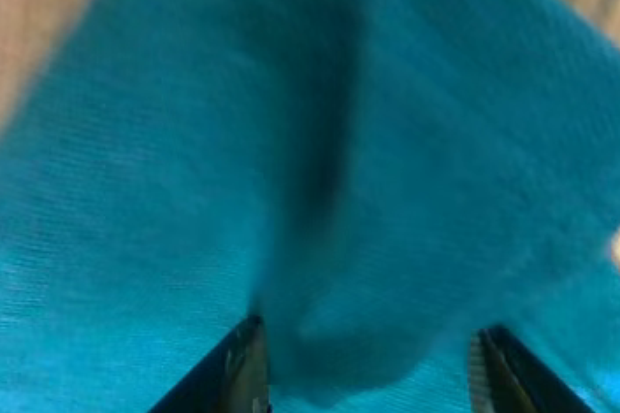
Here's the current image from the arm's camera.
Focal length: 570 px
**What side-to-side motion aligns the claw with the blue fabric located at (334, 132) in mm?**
8 mm left.

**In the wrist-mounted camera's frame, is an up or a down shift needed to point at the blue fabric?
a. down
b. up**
b. up

